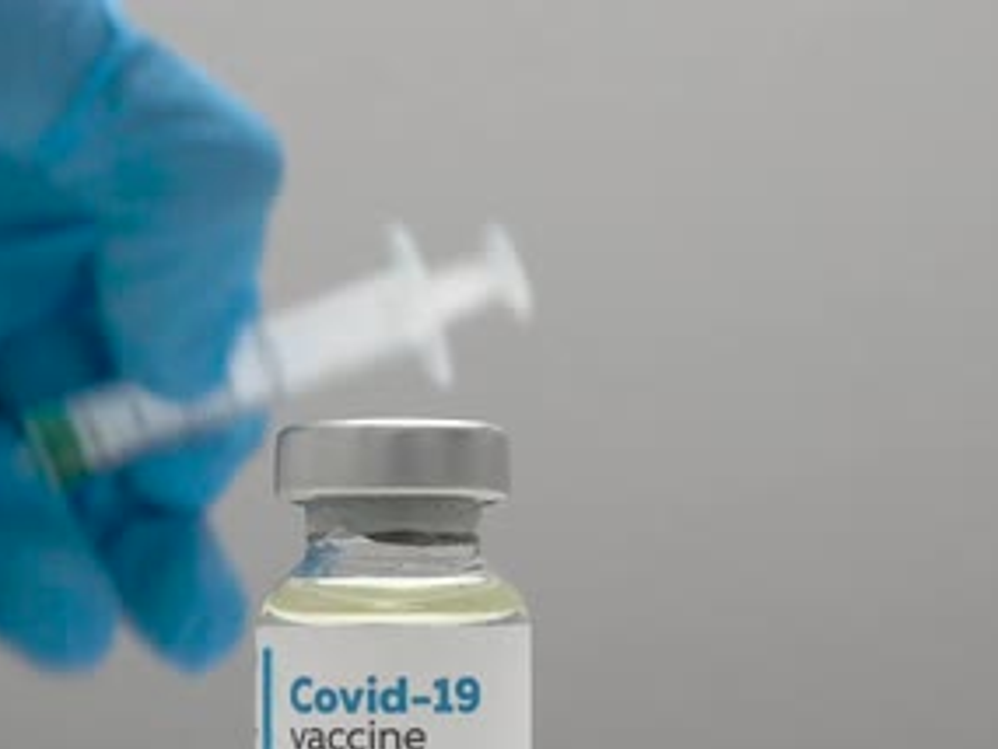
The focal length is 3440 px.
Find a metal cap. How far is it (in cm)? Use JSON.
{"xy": [393, 460], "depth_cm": 29.9}
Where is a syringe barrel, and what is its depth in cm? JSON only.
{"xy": [334, 337], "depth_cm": 41.4}
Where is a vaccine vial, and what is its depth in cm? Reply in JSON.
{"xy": [390, 715], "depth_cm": 30.1}
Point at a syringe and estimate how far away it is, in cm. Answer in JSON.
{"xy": [110, 432], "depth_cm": 42.6}
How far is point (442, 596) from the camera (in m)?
0.30
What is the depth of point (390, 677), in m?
0.30
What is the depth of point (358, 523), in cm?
30.4
